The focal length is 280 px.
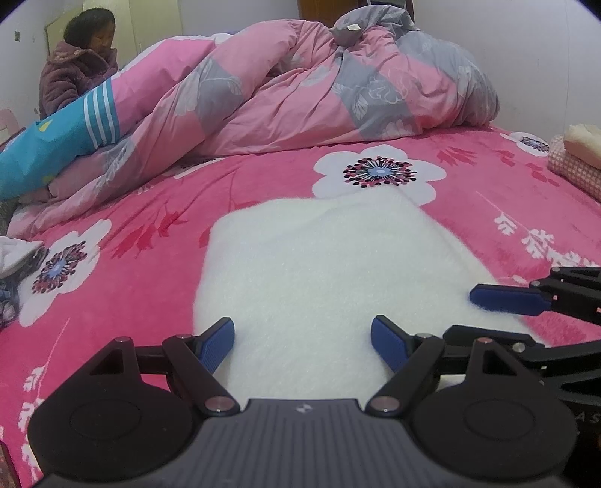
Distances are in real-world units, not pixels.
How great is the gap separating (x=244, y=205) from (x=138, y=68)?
48.5 cm

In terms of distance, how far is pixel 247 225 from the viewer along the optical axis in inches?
10.60

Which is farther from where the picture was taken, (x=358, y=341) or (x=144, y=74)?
(x=144, y=74)

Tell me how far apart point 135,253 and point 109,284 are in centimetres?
6.5

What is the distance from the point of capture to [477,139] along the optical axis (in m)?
0.586

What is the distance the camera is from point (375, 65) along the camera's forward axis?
0.565 meters

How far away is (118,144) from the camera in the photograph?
48.0 centimetres

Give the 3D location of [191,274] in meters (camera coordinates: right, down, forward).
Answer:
(-0.128, 0.022, 0.304)

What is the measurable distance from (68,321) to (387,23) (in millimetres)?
1073

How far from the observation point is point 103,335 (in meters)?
0.235

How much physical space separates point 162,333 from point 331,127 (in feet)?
1.684

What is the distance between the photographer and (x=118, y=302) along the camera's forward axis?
0.276 metres

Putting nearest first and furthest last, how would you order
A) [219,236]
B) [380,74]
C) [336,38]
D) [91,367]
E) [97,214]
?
[91,367] → [219,236] → [97,214] → [380,74] → [336,38]

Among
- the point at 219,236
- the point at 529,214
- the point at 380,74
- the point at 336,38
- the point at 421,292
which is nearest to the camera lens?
the point at 421,292

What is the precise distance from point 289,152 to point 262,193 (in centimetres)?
17.2

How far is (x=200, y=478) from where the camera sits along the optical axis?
1.40 inches

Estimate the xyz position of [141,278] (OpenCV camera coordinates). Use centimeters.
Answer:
(-20.2, 2.8, 30.8)

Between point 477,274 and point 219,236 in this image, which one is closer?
point 477,274

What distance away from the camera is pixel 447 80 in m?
0.549

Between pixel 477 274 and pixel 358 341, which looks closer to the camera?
pixel 358 341

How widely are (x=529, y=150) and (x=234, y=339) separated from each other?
0.836 meters

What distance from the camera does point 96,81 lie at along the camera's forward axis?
62.0 cm

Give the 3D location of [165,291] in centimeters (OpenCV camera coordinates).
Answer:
(-15.4, 4.0, 28.4)
